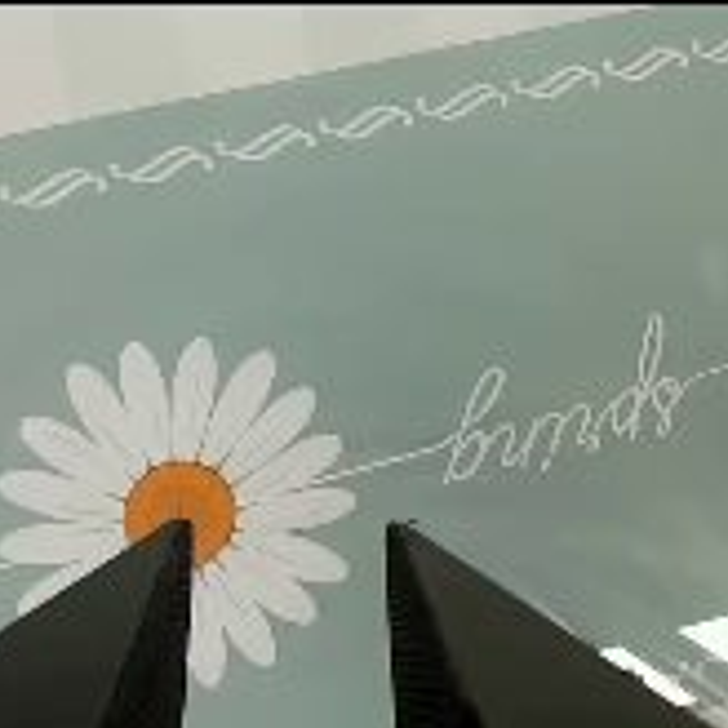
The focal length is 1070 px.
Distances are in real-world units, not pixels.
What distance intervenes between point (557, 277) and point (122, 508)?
0.568 feet

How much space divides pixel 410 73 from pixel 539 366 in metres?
0.113

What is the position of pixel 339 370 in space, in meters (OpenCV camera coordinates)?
(-0.008, 0.002, 0.367)

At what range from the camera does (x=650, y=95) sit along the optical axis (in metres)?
0.392

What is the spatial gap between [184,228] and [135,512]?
0.095 metres

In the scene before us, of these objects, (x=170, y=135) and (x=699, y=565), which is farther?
(x=699, y=565)

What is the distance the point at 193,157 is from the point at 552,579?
202 millimetres

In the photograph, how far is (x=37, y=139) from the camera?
1.079 ft

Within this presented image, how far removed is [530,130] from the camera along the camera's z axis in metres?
0.379

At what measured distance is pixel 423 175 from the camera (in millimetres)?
369

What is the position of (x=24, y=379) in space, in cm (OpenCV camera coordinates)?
(-10.8, 0.5, 33.5)

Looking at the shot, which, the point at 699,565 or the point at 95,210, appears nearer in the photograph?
the point at 95,210

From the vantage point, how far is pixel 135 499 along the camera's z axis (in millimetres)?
350

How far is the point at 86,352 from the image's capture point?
0.340 m

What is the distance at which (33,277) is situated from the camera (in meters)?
0.333

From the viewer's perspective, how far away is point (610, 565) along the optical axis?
409 mm

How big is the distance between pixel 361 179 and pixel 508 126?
5.6 cm

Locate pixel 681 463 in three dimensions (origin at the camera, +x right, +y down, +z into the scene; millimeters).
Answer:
(121, 38, 413)

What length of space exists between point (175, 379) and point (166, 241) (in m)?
0.045

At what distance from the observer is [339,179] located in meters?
0.360
